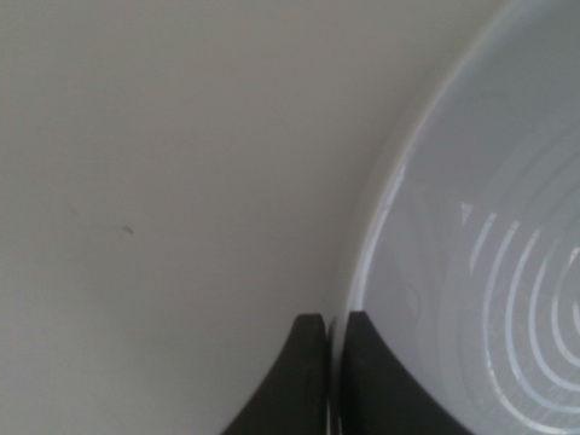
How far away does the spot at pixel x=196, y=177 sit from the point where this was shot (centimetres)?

14.0 centimetres.

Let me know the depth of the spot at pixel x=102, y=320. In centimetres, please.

14.1 centimetres.

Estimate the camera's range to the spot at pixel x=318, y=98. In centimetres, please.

14.0 centimetres.

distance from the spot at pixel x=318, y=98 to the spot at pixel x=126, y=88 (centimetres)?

4.7 centimetres.

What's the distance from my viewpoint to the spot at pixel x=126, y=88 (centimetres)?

13.4 centimetres.

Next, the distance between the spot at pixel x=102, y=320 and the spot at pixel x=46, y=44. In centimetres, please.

6.7 centimetres.

